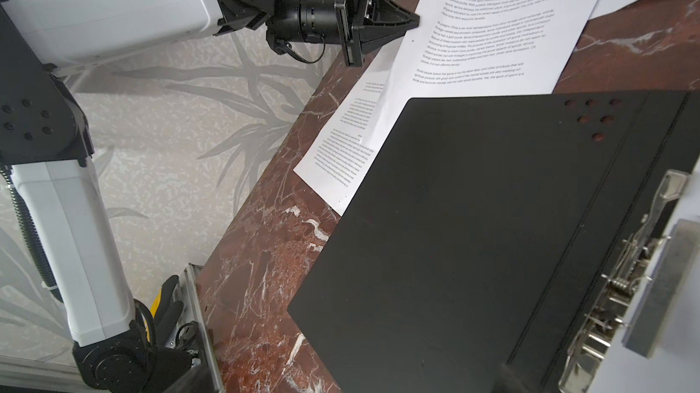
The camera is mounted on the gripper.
Q1. sideways offset the metal clip near (628,275) vs gripper
In cm, please.
A1. 16.4 centimeters right.

Q2. If the end effector travels 5 centimeters straight along where it's pointed, does it stop short of the metal clip near (628,275)? Return a boolean.
A2. True

